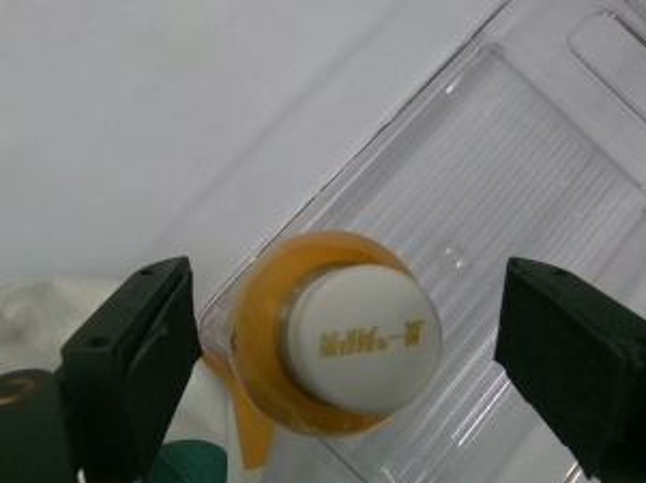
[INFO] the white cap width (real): 30 mm.
